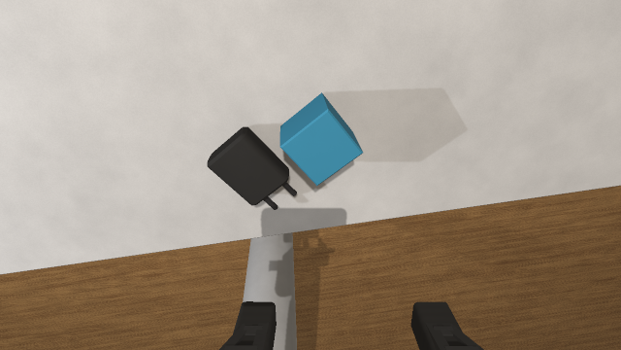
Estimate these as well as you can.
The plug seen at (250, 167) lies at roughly 223mm from the camera.
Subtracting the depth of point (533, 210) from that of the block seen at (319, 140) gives -1036mm.
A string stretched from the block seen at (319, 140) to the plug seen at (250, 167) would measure 54mm.
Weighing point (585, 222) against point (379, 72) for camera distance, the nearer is point (379, 72).
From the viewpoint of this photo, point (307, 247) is 1243mm away.
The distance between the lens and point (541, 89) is 232mm.
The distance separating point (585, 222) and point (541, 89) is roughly 1412mm.
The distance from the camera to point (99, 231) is 264mm.
